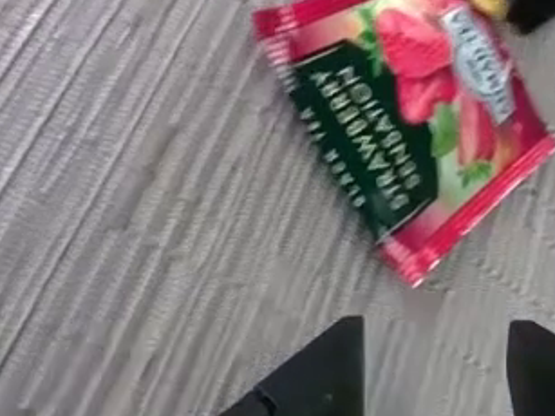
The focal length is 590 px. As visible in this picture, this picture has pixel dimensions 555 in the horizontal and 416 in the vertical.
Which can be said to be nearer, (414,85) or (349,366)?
(349,366)

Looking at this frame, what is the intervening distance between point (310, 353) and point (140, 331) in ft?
0.120

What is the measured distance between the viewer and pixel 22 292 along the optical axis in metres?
0.103

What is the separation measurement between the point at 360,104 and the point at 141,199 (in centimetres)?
5.4

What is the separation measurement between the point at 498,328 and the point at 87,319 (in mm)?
102

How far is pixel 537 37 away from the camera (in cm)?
18.0

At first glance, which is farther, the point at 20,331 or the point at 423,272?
the point at 423,272

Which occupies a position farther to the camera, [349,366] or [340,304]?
[340,304]

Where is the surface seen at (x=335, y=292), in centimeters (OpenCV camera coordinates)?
(1.3, 1.9, 12.9)

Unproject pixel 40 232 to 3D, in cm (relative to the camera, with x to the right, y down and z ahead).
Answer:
(-3.8, 0.4, 10.6)

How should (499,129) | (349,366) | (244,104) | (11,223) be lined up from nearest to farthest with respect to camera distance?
(349,366), (11,223), (244,104), (499,129)

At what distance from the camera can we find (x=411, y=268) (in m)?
0.135

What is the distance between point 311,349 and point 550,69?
14.1cm

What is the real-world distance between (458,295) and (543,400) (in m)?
0.067

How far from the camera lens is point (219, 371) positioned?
114 mm

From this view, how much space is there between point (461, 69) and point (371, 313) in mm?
70

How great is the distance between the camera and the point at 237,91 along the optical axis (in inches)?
4.97

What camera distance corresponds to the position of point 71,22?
0.114m

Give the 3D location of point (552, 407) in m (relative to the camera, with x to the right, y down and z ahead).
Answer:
(0.039, 0.029, 0.076)

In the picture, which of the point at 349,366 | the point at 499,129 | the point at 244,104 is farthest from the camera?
the point at 499,129

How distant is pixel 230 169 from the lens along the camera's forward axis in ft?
0.402

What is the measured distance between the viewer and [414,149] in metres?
0.140

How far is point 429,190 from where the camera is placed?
0.141m
